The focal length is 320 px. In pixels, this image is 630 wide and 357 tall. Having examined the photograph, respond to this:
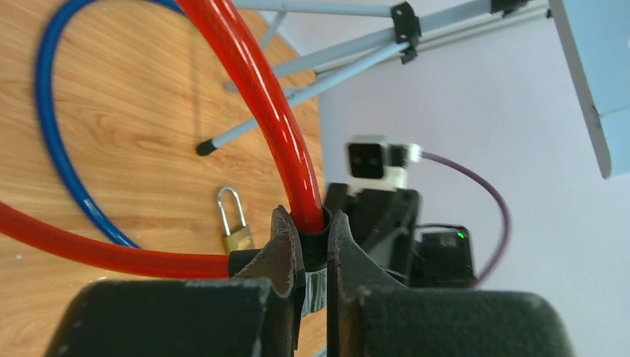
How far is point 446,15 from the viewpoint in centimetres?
38.4

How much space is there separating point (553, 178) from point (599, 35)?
52.2cm

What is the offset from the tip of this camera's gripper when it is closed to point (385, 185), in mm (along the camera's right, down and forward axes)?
(67, -14, 173)

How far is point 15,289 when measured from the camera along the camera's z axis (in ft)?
0.812

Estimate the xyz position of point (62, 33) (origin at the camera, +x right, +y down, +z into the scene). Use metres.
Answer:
(-0.246, -0.141, 0.302)

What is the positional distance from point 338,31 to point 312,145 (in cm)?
28.9

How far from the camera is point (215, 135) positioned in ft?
1.609

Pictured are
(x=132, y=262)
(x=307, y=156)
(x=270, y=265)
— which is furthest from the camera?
(x=132, y=262)

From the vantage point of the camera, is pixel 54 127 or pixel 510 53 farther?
pixel 510 53

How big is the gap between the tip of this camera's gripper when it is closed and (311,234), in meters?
0.032

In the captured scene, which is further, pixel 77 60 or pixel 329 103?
pixel 329 103

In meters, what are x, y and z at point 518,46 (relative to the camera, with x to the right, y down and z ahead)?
(0.486, -0.331, 0.779)

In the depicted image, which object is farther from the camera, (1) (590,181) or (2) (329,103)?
(2) (329,103)

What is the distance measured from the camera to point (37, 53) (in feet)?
0.930

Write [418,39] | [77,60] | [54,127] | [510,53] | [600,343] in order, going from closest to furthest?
[54,127], [77,60], [418,39], [600,343], [510,53]

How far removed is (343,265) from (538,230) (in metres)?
0.790

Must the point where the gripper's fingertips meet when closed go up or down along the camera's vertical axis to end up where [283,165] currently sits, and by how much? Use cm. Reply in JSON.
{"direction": "up", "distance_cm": 2.3}

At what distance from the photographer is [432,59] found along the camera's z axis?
0.857 meters

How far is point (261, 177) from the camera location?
1.925ft

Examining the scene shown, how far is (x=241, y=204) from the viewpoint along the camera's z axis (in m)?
0.522

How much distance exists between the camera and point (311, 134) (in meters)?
0.837

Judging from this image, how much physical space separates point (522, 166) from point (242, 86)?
80.5 centimetres

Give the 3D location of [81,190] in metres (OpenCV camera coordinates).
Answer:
(-0.220, 0.008, 0.291)

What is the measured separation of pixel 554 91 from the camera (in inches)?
28.94

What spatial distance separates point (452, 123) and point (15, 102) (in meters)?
0.810

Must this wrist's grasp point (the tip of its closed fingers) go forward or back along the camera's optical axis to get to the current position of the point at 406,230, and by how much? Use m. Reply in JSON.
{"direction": "forward", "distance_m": 0.125}

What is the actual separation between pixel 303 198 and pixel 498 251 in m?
0.734
